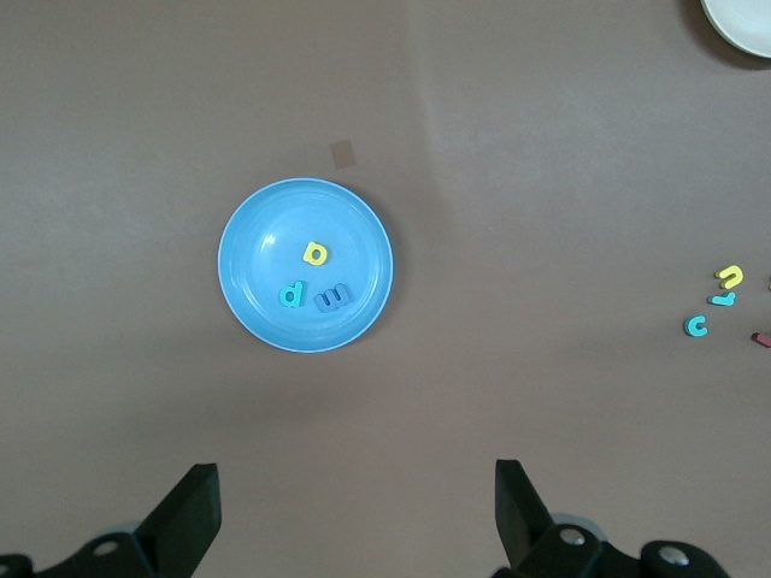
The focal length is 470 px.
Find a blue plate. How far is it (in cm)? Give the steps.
Pixel: (311, 316)
Endpoints: (218, 265), (392, 265)
Span in pixels = 392 - 218 = 174 px
Actual span: about 19.6 cm
Distance from the camera = focal length * actual span / span in pixels = 470 * 19.6 / 174 = 52.9 cm
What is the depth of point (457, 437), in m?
0.58
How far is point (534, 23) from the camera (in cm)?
50.9
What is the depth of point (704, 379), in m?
0.57
